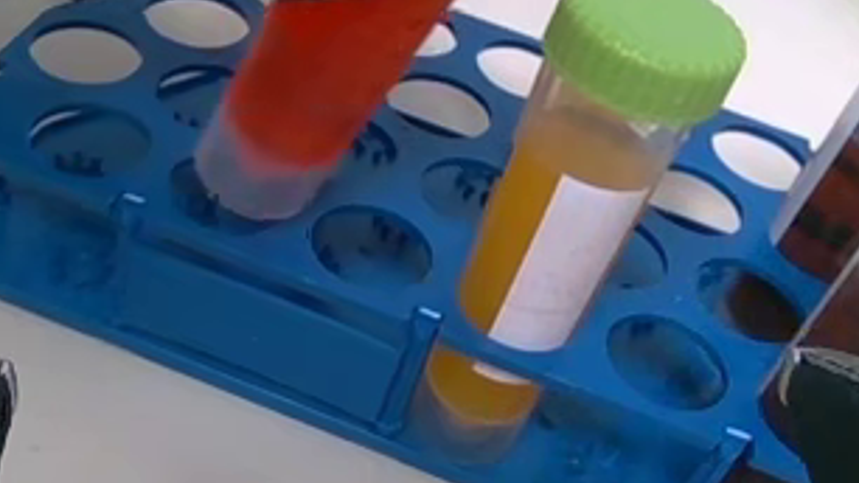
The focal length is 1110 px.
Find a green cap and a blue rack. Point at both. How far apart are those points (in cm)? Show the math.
Green cap: pixel (635, 40), depth ≈ 19.2 cm
Blue rack: pixel (318, 313), depth ≈ 24.9 cm
Gap across the image ≈ 7.1 cm
Depth gap = 24.9 − 19.2 = 5.7 cm
Distance = √(gap across the image² + depth gap²) = √(7.1² + 5.7²) = 9.1 cm
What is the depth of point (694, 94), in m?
0.192
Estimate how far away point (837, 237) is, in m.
0.271
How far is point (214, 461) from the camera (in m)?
0.258
